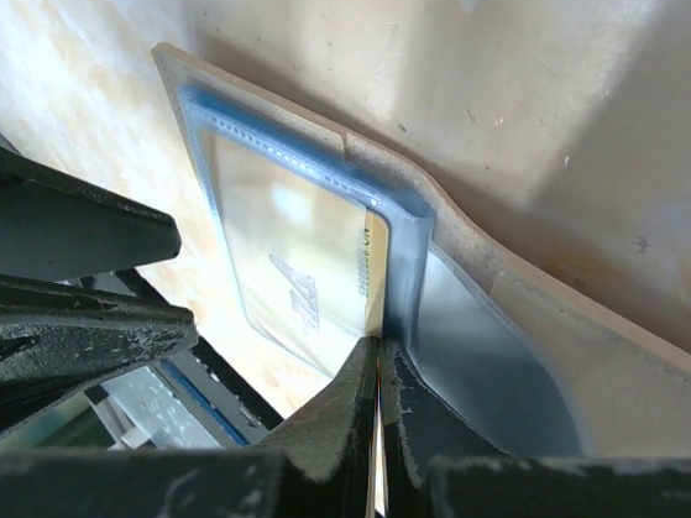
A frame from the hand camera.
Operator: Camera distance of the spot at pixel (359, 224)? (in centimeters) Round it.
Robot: About 11 centimeters.
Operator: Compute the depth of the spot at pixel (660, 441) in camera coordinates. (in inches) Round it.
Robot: Estimated at 3 inches.
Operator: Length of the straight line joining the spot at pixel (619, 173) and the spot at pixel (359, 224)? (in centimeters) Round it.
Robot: It's about 5 centimeters.
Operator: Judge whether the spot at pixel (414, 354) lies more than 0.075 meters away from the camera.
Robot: Yes
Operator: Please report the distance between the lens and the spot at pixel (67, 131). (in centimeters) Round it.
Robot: Estimated at 25 centimeters.
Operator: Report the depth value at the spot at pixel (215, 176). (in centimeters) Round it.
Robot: 14 centimeters or so.
